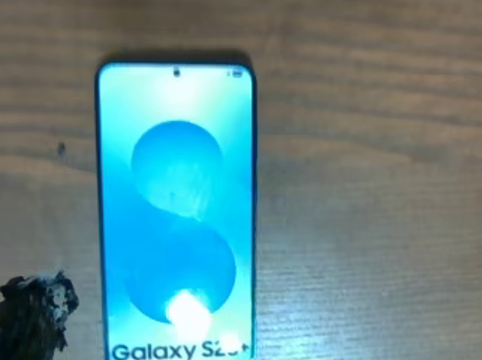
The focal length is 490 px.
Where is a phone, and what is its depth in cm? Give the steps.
Location: (174, 97)
Opposite edges: (101, 214), (253, 214)
Apparent span = 253 - 101 = 152 px
Actual span: about 7.4 cm
Depth = focal length * actual span / apparent span = 490 * 7.4 / 152 = 23.9 cm
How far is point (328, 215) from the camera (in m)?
0.260
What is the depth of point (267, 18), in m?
0.244
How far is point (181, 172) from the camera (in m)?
0.236
